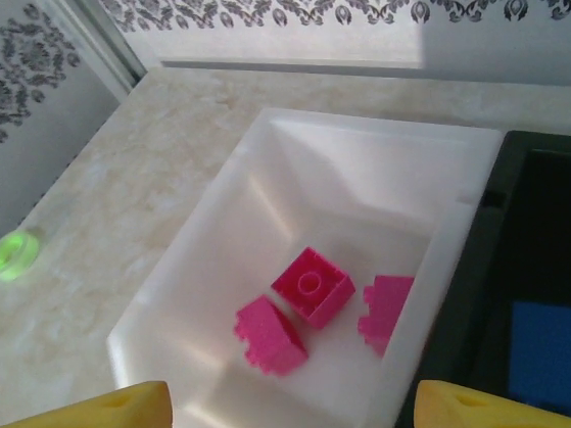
How far away is the square blue brick seen at (560, 358) from the hand's fingertips?
A) 6.5 in
B) 4.5 in
C) 3.2 in
D) 2.2 in
B) 4.5 in

In this picture, the pink lego seen at (317, 288) is left of the gripper or right?
A) left
B) right
B) right

Should you shift left or right to be lined up with the black container seen at (541, 244)?
A) left
B) right
B) right

How far must I push the gripper forward so the fingertips line up with the pink lego seen at (317, 288)?
A) 7.1 in
B) 11.2 in
C) 2.8 in
D) 4.5 in
D) 4.5 in

Teleop check — nudging the hand 6 in forward, would it still be short of the black container seen at (541, 244)?
A) No
B) Yes
A) No

